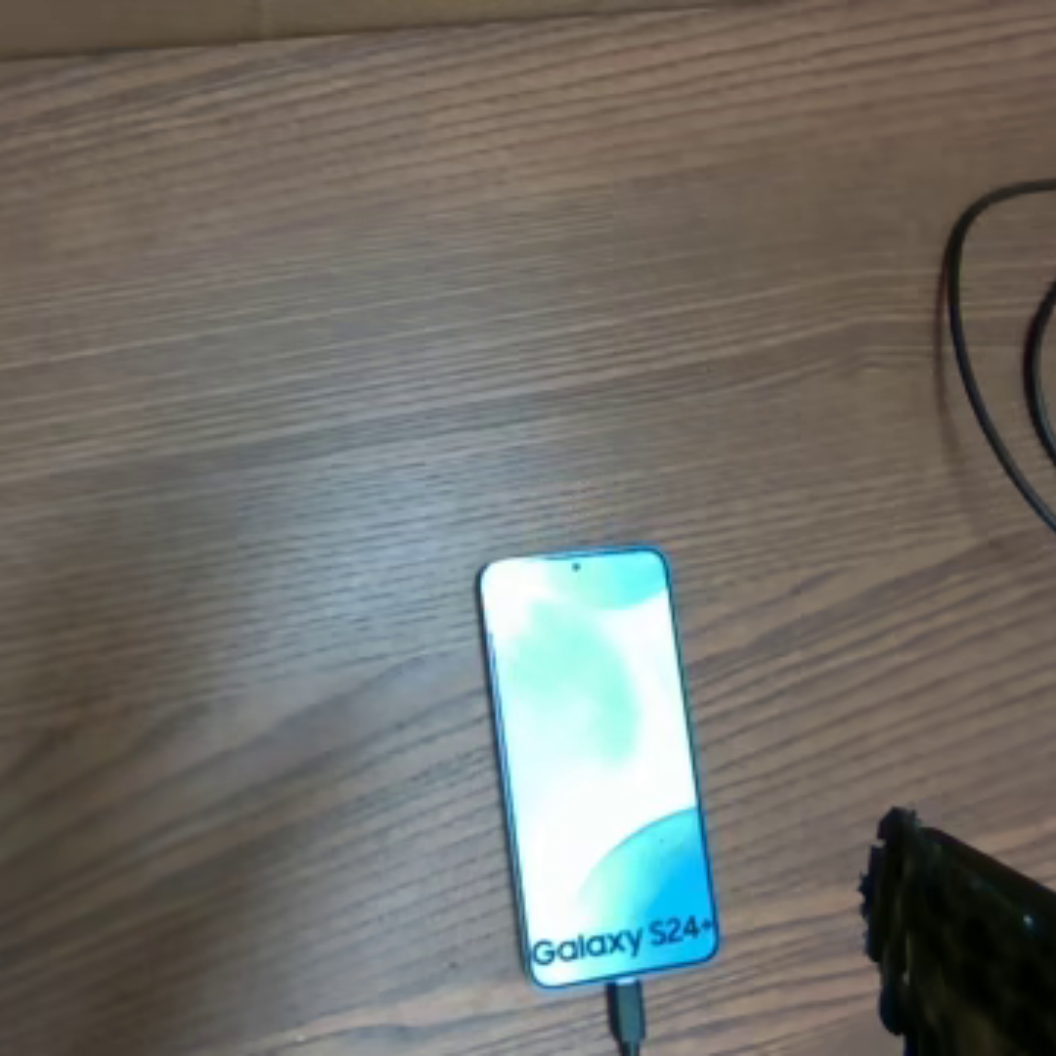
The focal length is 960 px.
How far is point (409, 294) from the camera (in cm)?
37.9
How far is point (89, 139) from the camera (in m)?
0.367
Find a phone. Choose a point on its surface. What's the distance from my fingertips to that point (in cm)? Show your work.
Where the fingertips would meet: at (418, 867), depth ≈ 9.5 cm
Phone: at (611, 860), depth ≈ 35.4 cm
Forward = object depth − fingertip depth = 35.4 − 9.5 = 25.9 cm
Right of the fingertips ≈ 6.9 cm
Down from the fingertips ≈ 8.9 cm
Distance = √(forward² + right² + down²) = √(25.9² + 6.9² + 8.9²) = 28.2 cm
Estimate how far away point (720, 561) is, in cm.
38.5
